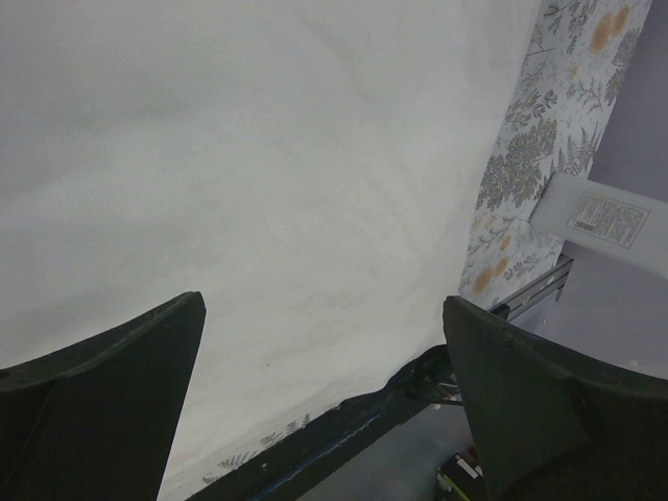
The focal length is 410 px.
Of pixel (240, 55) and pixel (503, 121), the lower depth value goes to pixel (240, 55).
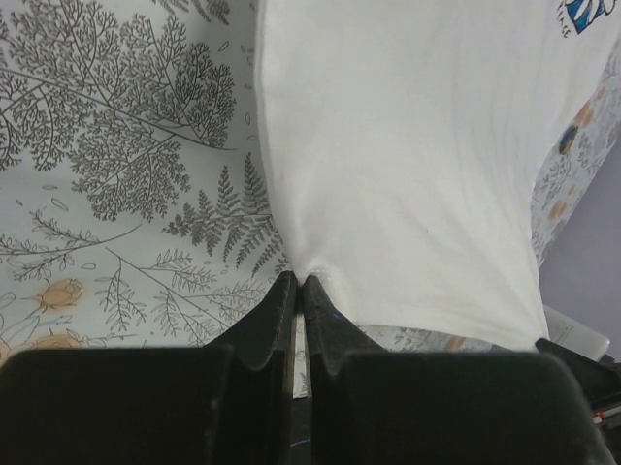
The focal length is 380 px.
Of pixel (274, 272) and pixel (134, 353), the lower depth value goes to pixel (134, 353).
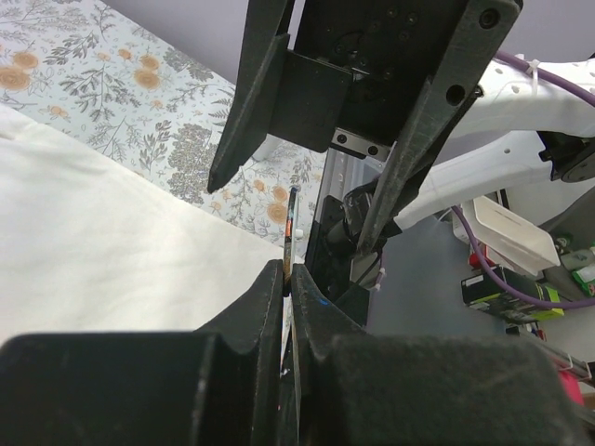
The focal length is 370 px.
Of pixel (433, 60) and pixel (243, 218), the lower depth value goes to pixel (433, 60).
